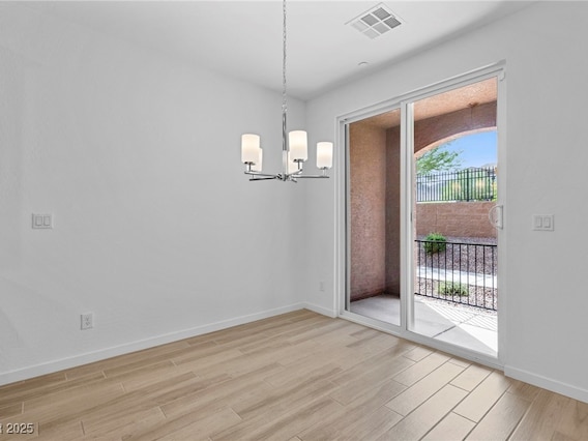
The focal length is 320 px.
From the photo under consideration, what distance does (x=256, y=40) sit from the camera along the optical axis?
287cm

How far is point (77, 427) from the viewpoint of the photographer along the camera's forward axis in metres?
1.92

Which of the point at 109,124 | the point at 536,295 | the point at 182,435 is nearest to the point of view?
the point at 182,435

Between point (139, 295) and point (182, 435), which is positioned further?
point (139, 295)

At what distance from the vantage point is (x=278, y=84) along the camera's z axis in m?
3.82

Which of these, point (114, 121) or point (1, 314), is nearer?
point (1, 314)

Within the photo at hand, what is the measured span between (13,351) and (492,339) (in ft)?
13.0

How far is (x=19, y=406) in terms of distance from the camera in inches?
84.8

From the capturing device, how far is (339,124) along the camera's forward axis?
395cm

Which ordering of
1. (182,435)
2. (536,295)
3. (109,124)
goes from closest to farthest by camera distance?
1. (182,435)
2. (536,295)
3. (109,124)

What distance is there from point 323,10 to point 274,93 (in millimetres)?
1642

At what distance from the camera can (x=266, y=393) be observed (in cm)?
223

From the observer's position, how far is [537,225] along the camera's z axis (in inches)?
88.8

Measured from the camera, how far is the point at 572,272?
2.10 meters

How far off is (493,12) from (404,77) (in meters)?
0.89

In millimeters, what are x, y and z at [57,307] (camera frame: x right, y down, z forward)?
(-1894, 703, 2627)

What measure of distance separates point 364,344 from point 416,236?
3.95ft

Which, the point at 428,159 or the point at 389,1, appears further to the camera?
the point at 428,159

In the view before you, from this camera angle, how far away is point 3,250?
2.44m

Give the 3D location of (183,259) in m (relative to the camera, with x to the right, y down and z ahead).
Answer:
(-1.12, 0.40, 3.30)

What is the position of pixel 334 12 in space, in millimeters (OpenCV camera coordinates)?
(323, -1616, 2458)

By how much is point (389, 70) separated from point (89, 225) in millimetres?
3224

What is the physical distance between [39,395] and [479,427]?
9.46ft
